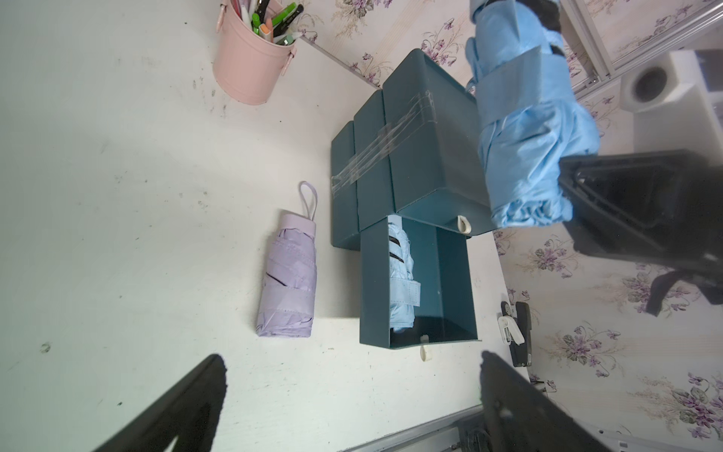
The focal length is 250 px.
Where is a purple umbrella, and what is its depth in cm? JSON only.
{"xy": [284, 319], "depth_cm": 31.2}
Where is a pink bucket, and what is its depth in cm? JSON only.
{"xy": [249, 64], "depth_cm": 36.4}
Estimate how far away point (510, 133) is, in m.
0.16
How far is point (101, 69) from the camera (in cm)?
31.2
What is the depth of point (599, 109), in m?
0.75
